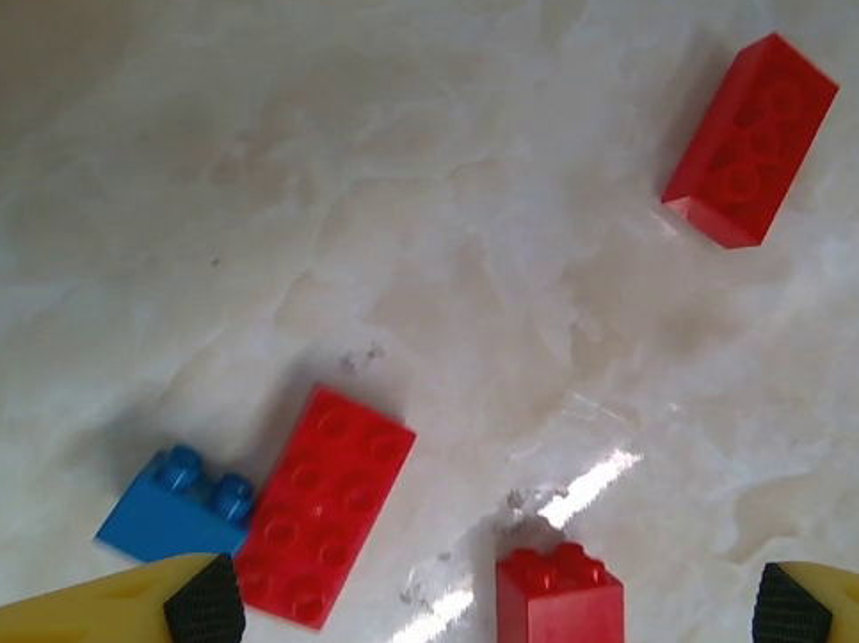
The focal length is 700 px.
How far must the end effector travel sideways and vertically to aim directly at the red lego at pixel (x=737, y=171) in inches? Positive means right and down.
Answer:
3.0, -0.8
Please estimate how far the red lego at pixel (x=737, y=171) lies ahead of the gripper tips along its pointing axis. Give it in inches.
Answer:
6.2
